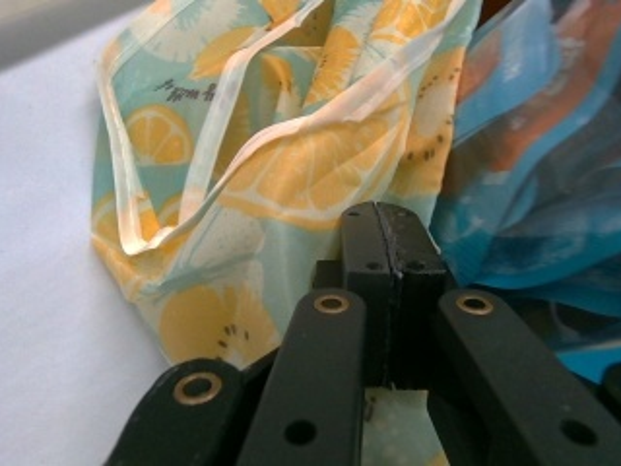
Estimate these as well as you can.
Relative to the camera, is the spot at pixel (152, 167) nearer than the spot at pixel (235, 24)?
Answer:
yes
Does the spot at pixel (171, 39) lie farther from the camera than the spot at pixel (22, 224)?
Answer:
yes
What's the distance to the spot at pixel (63, 422) from the camera position?
Answer:
10.4 cm
What's the depth of the spot at pixel (295, 336) in this frame?
Answer:
6.4 cm
